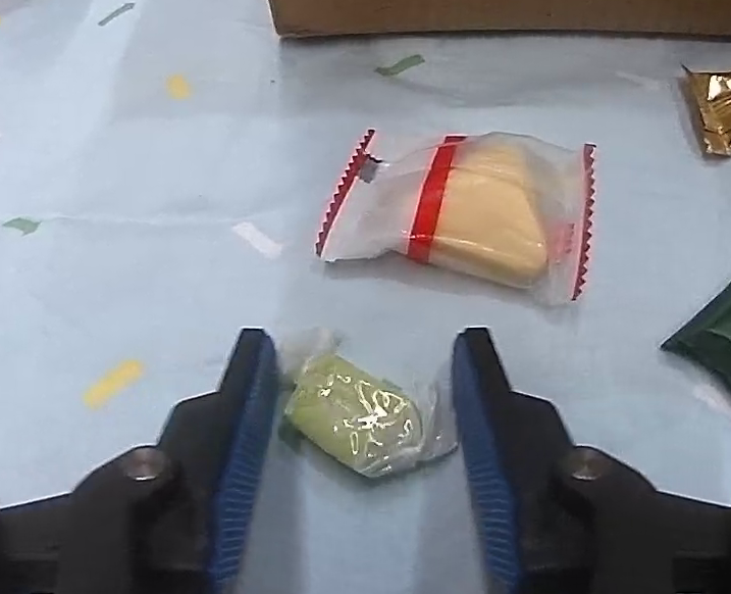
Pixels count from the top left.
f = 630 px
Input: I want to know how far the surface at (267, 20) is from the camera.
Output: Looks like 7.4in.
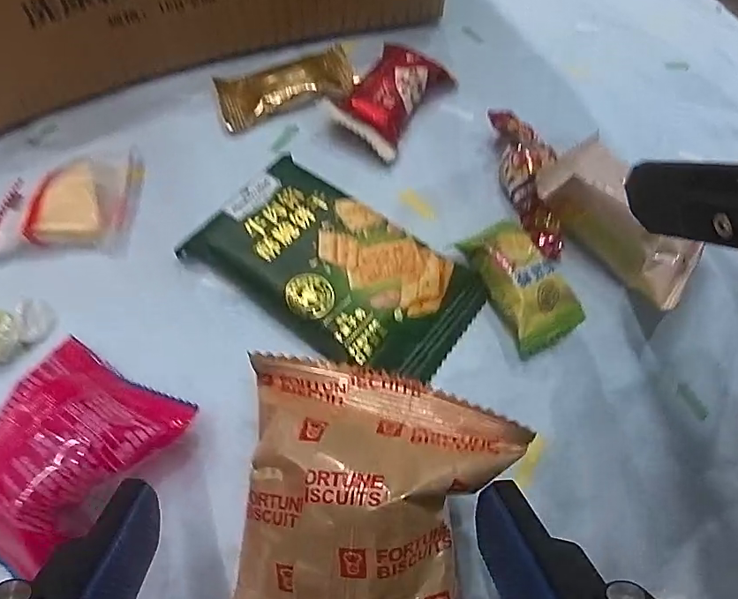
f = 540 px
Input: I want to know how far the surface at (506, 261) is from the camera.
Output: Looks like 6.3in.
